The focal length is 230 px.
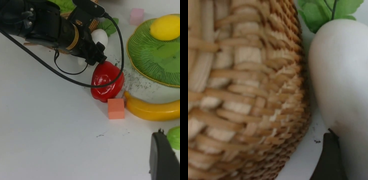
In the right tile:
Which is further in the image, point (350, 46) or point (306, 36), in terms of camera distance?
point (306, 36)

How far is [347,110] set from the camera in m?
0.106

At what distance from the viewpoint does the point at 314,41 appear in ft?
0.407

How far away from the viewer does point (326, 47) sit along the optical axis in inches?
4.58

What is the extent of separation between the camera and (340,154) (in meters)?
0.086

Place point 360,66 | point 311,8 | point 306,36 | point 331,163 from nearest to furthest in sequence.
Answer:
point 331,163 < point 360,66 < point 311,8 < point 306,36

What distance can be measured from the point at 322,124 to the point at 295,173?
0.124ft

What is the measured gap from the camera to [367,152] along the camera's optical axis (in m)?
0.101

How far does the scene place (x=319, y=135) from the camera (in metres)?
0.155

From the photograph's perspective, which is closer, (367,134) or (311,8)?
(367,134)

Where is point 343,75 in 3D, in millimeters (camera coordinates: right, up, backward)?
(32, 7, -108)

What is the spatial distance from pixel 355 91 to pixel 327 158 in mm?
37

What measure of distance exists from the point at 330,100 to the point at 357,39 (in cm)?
3.4

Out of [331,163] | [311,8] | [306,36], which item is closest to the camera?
[331,163]

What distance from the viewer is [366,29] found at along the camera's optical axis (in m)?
0.116

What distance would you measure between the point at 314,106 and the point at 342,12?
0.216ft

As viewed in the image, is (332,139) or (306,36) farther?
(306,36)

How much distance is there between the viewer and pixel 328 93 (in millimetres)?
113

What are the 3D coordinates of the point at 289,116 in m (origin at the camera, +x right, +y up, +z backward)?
(0.006, -0.012, -0.105)

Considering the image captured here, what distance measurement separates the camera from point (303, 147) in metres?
0.155

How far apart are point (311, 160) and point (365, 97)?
0.069 m

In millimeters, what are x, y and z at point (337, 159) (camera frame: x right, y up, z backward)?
(23, -26, -84)
